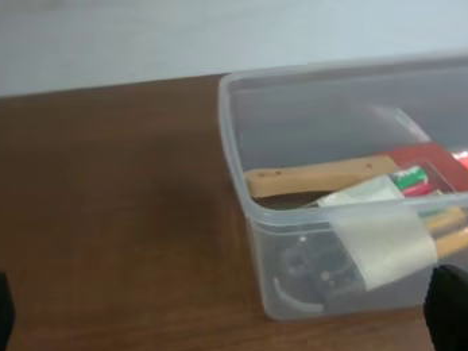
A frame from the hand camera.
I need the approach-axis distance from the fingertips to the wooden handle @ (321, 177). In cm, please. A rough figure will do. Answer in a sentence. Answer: Measured along the approach axis, the fingertips are short of the wooden handle @ (321, 177) by 24 cm.
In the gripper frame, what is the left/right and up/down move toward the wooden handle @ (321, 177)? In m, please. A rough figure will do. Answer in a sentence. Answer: Aligning the claw with the wooden handle @ (321, 177) in the end effector's frame takes 0.08 m to the right and 0.12 m down.
